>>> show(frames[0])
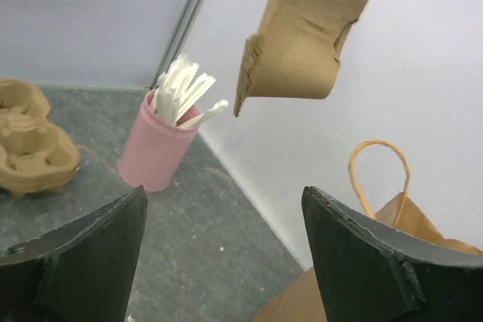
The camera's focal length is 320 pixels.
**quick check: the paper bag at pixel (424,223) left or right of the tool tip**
right

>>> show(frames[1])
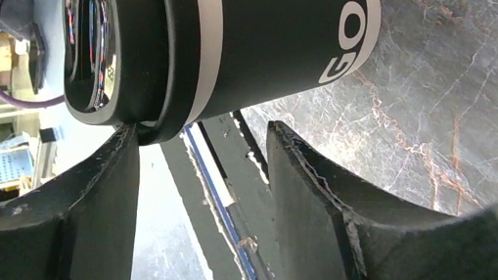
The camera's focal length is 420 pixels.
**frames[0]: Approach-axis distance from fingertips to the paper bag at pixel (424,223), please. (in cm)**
7.0

